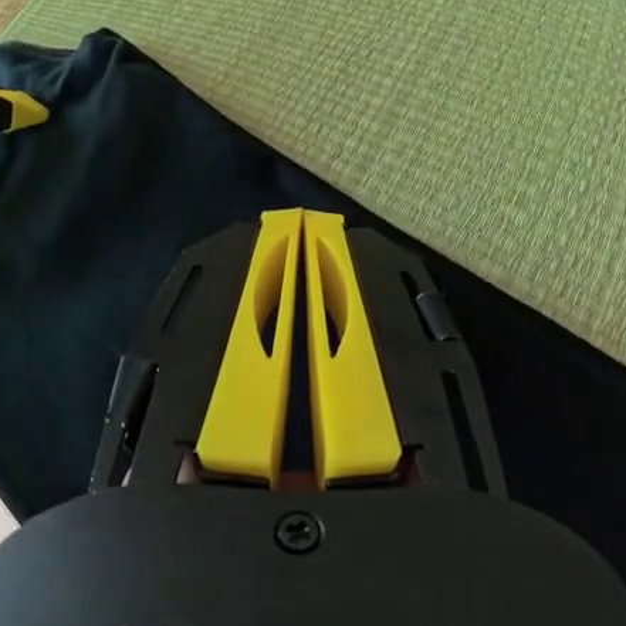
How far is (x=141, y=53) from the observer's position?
0.888ft

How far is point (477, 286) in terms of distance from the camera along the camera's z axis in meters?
0.202

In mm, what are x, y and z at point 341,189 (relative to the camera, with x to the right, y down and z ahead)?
(18, -77, 244)

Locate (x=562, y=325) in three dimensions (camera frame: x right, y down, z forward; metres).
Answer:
(0.141, 0.013, 0.205)

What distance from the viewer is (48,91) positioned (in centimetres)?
27.8

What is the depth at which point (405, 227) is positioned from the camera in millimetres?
232

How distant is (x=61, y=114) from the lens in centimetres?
26.6

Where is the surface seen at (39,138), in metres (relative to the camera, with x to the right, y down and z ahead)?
(-0.234, -0.137, 0.268)

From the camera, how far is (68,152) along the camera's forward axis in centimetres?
24.9

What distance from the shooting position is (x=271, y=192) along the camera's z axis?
22.7 centimetres

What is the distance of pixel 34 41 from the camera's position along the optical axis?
0.365 m

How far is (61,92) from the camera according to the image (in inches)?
10.62
